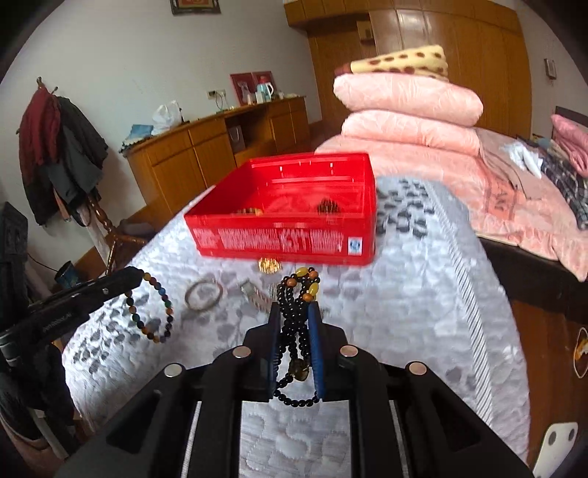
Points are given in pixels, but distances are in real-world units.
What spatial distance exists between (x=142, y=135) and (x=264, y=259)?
170.9cm

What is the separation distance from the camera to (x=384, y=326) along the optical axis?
18.4 cm

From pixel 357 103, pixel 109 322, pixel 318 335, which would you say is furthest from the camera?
pixel 357 103

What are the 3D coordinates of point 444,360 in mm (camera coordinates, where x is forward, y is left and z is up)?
(142, -126, -92)

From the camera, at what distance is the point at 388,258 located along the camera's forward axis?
0.250 m

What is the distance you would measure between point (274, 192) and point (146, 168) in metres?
1.395

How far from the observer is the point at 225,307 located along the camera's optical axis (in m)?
0.233

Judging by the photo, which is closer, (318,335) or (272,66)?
(318,335)

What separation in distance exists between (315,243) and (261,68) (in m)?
3.137

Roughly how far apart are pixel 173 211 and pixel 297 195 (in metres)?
1.434

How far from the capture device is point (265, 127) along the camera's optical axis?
2127 millimetres

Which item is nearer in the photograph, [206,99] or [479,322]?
[479,322]

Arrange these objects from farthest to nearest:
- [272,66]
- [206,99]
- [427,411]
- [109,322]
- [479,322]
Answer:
1. [272,66]
2. [206,99]
3. [109,322]
4. [479,322]
5. [427,411]

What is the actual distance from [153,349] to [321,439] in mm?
190

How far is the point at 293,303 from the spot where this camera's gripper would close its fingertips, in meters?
0.016

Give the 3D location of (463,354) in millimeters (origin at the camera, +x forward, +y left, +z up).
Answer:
(139, -146, -90)

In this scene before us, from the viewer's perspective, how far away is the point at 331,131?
10.527 feet

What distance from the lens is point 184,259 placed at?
31.6cm

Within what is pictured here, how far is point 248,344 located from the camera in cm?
8.0

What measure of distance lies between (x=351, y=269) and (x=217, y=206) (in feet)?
0.768

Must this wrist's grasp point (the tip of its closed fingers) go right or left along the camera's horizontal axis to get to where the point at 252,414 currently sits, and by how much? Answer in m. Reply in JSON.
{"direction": "left", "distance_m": 0.034}

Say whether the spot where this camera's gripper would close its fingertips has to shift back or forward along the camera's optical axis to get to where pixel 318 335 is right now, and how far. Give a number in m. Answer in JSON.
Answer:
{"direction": "back", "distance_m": 0.046}

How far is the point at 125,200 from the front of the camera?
1.488 m

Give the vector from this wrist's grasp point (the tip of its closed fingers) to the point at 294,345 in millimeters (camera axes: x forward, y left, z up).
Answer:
(-24, 1, -10)

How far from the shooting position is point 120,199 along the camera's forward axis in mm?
1440

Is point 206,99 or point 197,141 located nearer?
point 197,141

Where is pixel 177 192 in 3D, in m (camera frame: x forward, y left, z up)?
(1.485, 0.866, 0.433)
